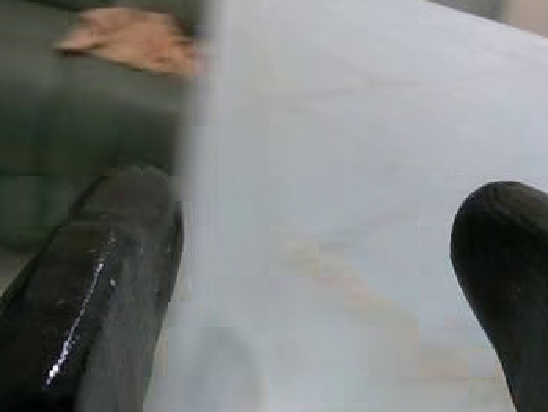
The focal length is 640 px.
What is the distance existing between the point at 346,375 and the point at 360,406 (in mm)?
12

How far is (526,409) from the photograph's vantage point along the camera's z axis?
0.084 meters

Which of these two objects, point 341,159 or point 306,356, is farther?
point 341,159

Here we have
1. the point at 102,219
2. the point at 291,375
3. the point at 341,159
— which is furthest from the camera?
the point at 341,159

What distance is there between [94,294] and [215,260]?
17.9cm

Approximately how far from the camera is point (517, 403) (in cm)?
8.7

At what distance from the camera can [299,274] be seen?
0.824ft

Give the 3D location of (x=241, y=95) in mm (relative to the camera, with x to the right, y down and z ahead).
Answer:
(-20, -68, 387)

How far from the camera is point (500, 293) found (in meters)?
0.091

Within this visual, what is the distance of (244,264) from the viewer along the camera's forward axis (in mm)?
248

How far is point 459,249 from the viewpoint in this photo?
105mm

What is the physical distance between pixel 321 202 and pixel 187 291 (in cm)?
9.9

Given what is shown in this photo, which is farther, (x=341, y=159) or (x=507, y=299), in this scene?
(x=341, y=159)

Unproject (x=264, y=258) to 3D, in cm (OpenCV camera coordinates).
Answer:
(-0.4, 2.0, 25.4)

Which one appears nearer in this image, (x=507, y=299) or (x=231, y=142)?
(x=507, y=299)

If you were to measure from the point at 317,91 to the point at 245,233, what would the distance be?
0.190m

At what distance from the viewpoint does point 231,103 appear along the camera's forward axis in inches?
14.73

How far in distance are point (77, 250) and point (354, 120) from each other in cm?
34.2

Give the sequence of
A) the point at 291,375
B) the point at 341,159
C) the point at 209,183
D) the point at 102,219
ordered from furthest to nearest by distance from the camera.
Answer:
the point at 341,159
the point at 209,183
the point at 291,375
the point at 102,219

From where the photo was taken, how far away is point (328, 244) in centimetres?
27.5

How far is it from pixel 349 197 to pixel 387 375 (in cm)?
11.4

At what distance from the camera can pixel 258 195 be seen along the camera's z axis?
0.959 feet

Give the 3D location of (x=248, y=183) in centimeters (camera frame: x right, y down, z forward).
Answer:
(-1.2, -1.1, 30.0)
